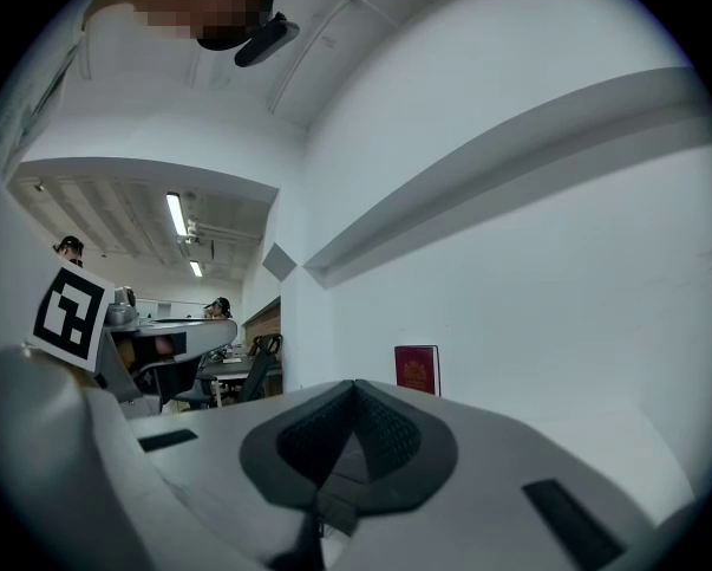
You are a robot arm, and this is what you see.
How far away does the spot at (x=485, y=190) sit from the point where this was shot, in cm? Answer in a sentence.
By my estimate, the spot at (x=485, y=190) is 45.4 centimetres from the camera.

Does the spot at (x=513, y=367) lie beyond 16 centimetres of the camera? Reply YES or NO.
YES

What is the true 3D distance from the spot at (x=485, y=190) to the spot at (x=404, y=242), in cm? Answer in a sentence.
Going straight from the spot at (x=485, y=190) to the spot at (x=404, y=242) covers 34.7 centimetres.

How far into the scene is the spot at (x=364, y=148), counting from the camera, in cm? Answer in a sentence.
The spot at (x=364, y=148) has a depth from the camera of 73.1 centimetres.

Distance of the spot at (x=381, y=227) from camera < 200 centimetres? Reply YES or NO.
YES

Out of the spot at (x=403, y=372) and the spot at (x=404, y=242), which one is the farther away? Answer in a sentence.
Comparing the spot at (x=404, y=242) and the spot at (x=403, y=372), the more distant object is the spot at (x=404, y=242).

